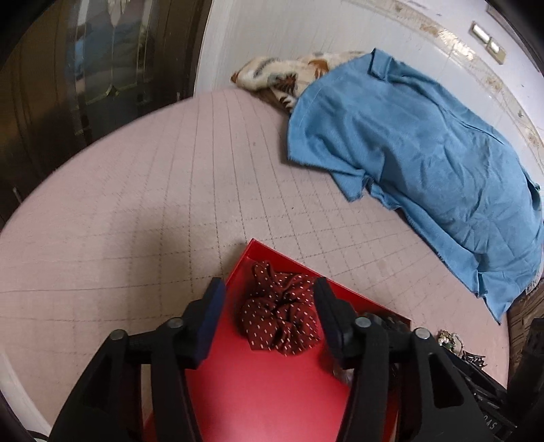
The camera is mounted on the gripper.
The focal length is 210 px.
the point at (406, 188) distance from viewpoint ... 385 millimetres
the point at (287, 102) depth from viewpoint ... 435 millimetres
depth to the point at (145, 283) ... 181 millimetres
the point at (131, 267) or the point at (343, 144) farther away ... the point at (343, 144)
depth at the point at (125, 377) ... 44 millimetres
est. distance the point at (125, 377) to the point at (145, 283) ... 158 millimetres
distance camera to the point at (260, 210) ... 290 millimetres
